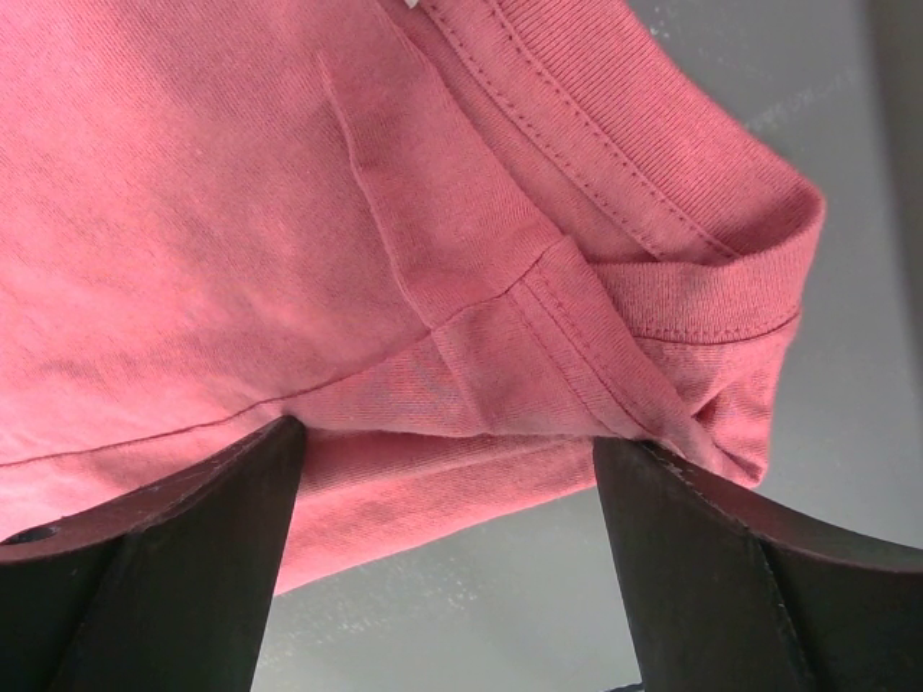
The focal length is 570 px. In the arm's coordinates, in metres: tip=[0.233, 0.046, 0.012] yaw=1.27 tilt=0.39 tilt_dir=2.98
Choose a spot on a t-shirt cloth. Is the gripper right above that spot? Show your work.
T-shirt cloth: at (456, 234)
Going straight down, the gripper lands at: (447, 427)
Offset right in the image ≈ 0.002 m
Offset up in the image ≈ 0.054 m
Image right, in the arm's axes = (cos(yaw), sin(yaw)) = (cos(1.27), sin(1.27)) = (0.296, 0.955)
Image up, in the arm's axes = (-sin(yaw), cos(yaw)) = (-0.955, 0.296)
Move = offset right * image right + offset up * image up = 0.002 * (0.296, 0.955) + 0.054 * (-0.955, 0.296) = (-0.051, 0.018) m
Target = tip + move = (0.233, 0.046) + (-0.051, 0.018) = (0.182, 0.064) m
Length of the move = sqrt((-0.051)^2 + 0.018^2) = 0.054 m
Lined up (within 0.02 m)? 0.054 >= 0.02, so no
